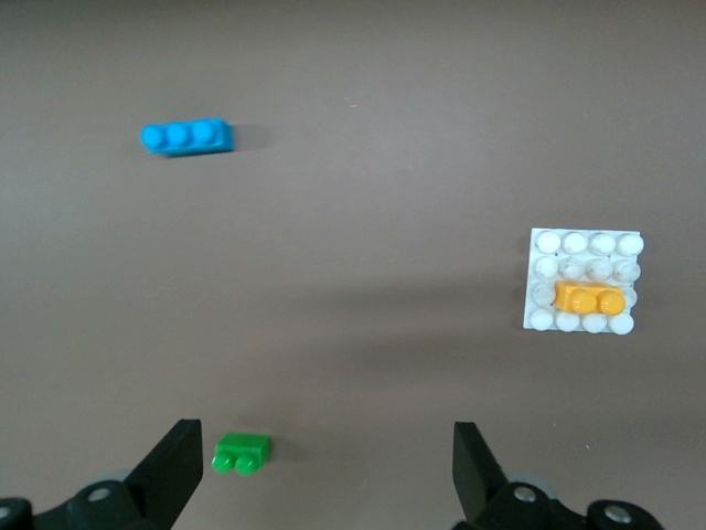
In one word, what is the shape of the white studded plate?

Square

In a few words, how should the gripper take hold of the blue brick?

Grasp it gently by its long sides.

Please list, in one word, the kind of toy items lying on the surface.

Bricks

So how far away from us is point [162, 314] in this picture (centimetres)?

58.4 cm or so.

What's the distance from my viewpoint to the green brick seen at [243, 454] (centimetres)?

Around 55.7 cm.

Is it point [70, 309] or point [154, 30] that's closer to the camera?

That would be point [154, 30].

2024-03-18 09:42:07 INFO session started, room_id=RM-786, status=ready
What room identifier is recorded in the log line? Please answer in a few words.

The room identifier is RM-786.

